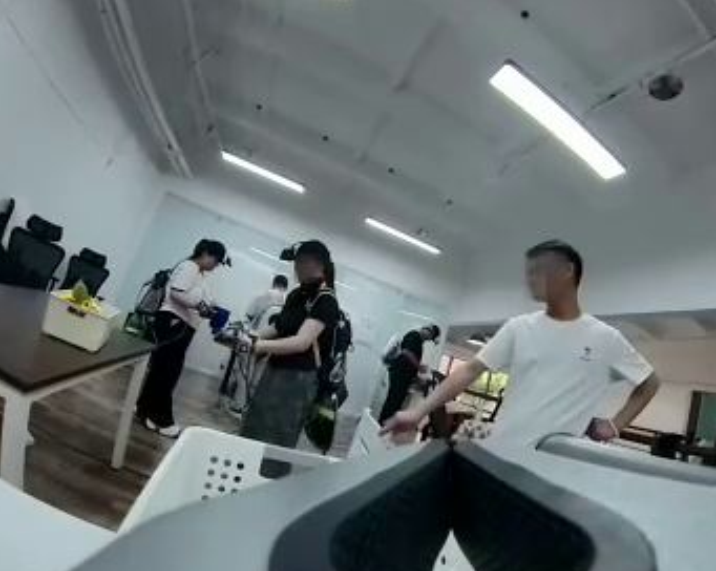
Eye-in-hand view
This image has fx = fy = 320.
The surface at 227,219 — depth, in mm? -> About 5276 mm
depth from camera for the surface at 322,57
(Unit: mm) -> About 3092 mm
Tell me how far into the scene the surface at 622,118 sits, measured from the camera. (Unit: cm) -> About 197.9 cm
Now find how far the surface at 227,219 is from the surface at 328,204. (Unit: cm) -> About 171.1 cm
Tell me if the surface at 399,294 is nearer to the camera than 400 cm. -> No
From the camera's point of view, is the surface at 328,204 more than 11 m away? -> No
